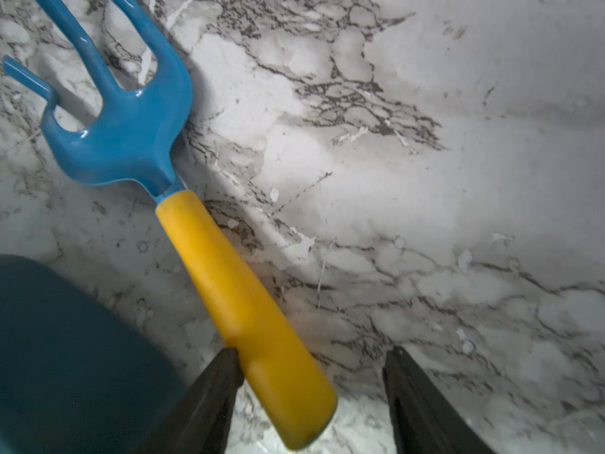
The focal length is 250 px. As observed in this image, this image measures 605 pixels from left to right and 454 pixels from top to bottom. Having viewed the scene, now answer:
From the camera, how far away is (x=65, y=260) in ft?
0.45

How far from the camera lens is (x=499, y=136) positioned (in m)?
0.10

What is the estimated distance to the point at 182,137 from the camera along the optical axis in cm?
12.8

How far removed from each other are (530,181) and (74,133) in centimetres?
21.1

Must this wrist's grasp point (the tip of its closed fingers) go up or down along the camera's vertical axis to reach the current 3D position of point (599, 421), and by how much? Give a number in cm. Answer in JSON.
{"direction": "down", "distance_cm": 2.1}

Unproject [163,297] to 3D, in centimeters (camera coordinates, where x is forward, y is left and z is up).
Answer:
(12.7, 6.7, -3.1)

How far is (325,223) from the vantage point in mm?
115

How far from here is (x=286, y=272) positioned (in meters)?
0.12

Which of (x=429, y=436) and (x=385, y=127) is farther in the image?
(x=385, y=127)

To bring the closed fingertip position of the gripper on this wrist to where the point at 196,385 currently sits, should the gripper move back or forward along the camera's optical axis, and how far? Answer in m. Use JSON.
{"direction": "back", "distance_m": 0.019}

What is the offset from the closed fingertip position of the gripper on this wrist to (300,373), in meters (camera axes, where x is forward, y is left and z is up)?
(-0.007, 0.005, 0.001)

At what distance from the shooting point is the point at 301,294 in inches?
4.55

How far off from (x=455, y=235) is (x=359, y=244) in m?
0.04

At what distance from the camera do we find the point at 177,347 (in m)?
0.12

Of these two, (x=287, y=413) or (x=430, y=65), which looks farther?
(x=430, y=65)

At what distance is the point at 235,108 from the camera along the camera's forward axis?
0.12 meters

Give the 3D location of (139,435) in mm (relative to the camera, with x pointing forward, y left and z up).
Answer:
(94, 58, -69)

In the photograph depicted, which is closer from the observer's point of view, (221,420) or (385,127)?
(221,420)

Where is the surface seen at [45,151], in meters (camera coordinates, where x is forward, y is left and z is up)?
(0.142, 0.138, 0.038)

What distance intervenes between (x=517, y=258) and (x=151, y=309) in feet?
0.54

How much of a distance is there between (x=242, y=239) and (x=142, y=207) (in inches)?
2.13

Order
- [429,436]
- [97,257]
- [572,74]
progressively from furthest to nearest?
[97,257] → [572,74] → [429,436]

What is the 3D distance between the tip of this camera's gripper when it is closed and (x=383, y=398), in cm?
3.7

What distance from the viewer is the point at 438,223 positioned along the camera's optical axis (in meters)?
0.11

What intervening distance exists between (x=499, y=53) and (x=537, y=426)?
0.468 ft

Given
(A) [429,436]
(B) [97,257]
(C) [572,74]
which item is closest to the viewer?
(A) [429,436]

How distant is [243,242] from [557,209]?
0.13 meters
